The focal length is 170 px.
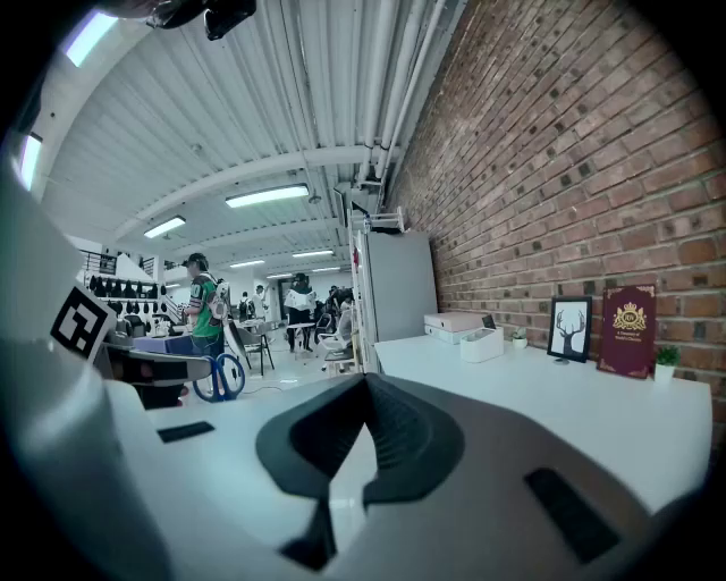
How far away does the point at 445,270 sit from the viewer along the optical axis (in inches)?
48.64

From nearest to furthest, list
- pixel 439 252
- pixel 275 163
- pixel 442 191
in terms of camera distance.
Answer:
pixel 442 191
pixel 439 252
pixel 275 163

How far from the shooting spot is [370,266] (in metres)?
1.225

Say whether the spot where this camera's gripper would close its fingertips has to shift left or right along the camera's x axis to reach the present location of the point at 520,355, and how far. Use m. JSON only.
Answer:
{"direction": "right", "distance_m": 0.585}

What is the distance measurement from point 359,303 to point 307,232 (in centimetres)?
284.4

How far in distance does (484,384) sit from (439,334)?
0.521 m

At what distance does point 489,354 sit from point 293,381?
2435 millimetres

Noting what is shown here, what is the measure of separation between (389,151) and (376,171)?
41.8 cm

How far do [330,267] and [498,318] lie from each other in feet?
11.564

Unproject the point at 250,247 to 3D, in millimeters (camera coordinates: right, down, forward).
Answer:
(-2839, -1067, 3652)

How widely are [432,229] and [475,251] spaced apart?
0.548 m

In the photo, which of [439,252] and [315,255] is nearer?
[439,252]

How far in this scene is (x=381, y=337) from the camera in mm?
1205

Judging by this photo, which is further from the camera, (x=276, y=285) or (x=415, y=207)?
(x=276, y=285)

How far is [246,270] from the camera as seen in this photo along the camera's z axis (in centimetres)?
361.7

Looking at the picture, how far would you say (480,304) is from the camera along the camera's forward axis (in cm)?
87.8

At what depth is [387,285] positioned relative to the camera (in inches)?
48.45

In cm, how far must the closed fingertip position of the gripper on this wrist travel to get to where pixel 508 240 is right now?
88.0

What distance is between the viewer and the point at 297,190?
2.002 metres

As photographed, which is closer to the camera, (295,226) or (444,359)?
(444,359)

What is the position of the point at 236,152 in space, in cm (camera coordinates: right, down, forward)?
(-167.8, -179.9, 152.6)

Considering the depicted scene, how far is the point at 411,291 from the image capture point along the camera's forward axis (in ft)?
4.099

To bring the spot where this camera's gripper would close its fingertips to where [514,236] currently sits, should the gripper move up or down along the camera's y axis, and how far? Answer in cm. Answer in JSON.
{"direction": "up", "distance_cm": 29.3}

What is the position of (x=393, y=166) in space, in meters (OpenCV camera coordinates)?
(0.369, -1.724, 2.032)

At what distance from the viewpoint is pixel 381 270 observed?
48.51 inches

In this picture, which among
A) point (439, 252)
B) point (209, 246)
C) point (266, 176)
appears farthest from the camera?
point (209, 246)

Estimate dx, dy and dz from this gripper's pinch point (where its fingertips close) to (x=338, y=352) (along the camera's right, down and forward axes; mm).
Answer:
(-322, 674, 1854)
